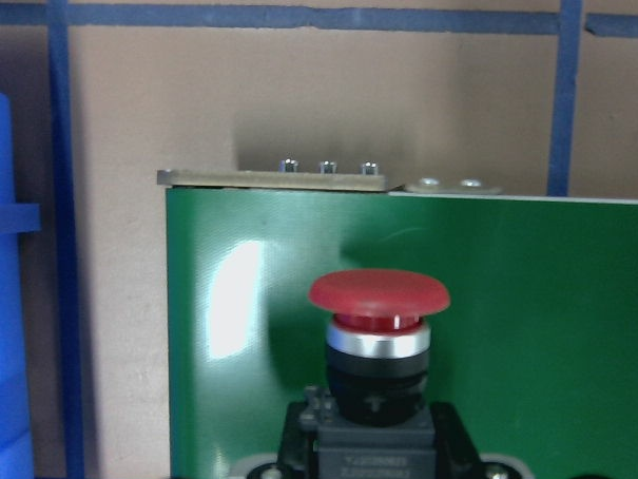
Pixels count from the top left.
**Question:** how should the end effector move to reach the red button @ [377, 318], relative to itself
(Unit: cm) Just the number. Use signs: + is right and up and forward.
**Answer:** -0.2, 4.3, -2.3

